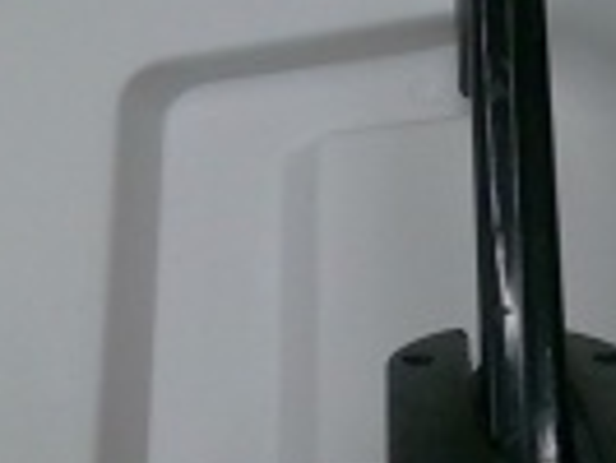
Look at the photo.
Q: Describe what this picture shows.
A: A blurry close view shows a shiny black upright bar and a dark rounded part in front of a pale grey surface with recessed-looking outlines.
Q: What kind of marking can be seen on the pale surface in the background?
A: It has a wide, darker grey band that bends at a rounded corner.
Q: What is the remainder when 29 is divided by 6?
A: The remainder is 5.
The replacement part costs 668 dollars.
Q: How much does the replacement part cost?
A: The replacement part costs 668 dollars.
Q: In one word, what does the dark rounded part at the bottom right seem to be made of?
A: Plastic
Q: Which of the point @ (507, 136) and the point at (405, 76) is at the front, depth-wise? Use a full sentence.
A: Of the point @ (507, 136) and the point at (405, 76), the one in front from the camera's view is the point @ (507, 136).
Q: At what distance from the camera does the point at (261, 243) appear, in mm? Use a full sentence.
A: From where the picture was taken, the point at (261, 243) is about 173 mm away.
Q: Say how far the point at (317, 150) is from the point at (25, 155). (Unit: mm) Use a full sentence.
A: From the point at (317, 150) to the point at (25, 155) it is 58 mm.
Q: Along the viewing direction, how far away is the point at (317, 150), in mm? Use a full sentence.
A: The distance between the camera and the point at (317, 150) comes out to 176 mm.
